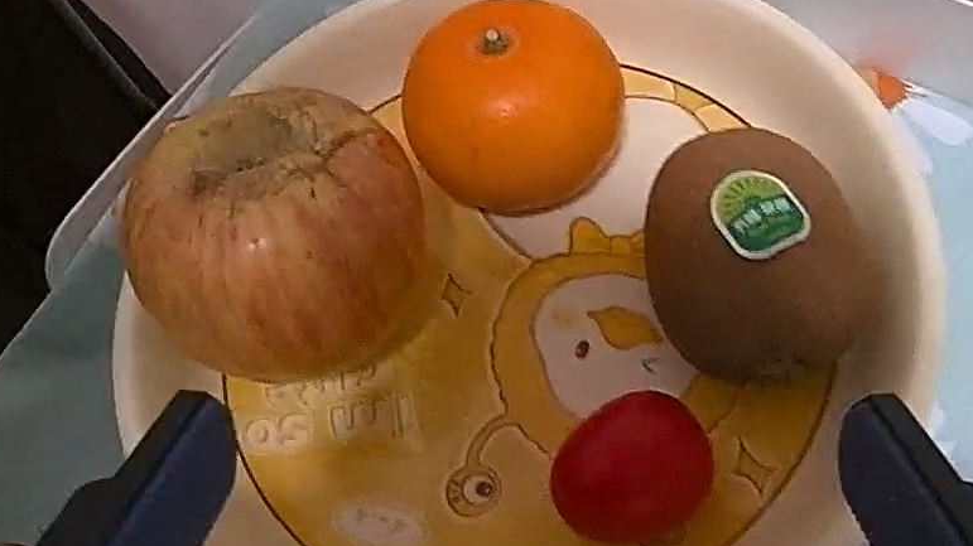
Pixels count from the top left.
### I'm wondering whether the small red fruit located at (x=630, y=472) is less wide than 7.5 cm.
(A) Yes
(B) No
A

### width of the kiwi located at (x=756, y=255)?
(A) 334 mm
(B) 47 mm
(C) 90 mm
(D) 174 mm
B

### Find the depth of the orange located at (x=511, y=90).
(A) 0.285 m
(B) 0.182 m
B

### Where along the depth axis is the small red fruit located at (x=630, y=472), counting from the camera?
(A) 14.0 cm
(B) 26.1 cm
A

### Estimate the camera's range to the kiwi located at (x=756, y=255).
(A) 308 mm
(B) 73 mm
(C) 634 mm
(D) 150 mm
D

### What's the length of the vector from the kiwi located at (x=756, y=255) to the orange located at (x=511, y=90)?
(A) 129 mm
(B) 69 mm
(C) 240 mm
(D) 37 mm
B

